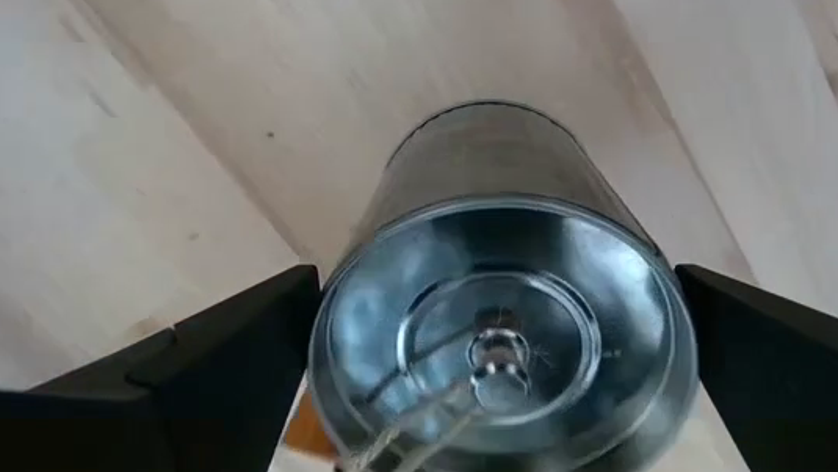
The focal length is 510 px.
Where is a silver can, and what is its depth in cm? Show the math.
Pixel: (503, 286)
Endpoints: (326, 290), (677, 290)
Size in the image = 677 − 326 = 351 px
Physical size ≈ 6.2 cm
Depth = focal length × physical size ÷ size in the image = 510 × 6.2 ÷ 351 = 9.0 cm
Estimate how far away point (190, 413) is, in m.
0.064
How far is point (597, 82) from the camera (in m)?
0.161
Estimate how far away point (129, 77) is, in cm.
16.6
